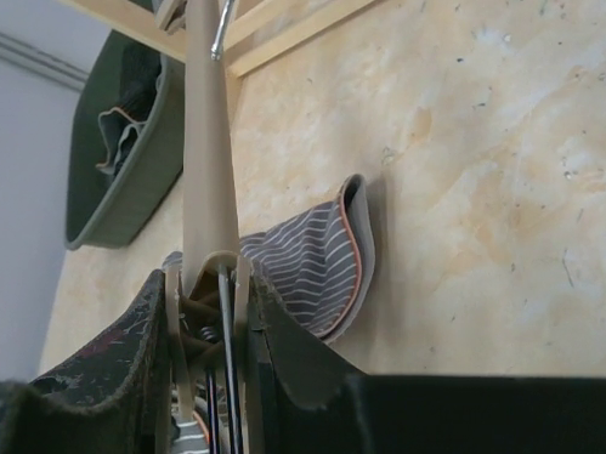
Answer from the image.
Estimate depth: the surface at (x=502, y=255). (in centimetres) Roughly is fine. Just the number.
24
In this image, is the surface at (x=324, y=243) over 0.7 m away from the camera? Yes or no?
no
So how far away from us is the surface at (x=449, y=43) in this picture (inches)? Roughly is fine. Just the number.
12
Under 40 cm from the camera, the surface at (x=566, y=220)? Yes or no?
yes
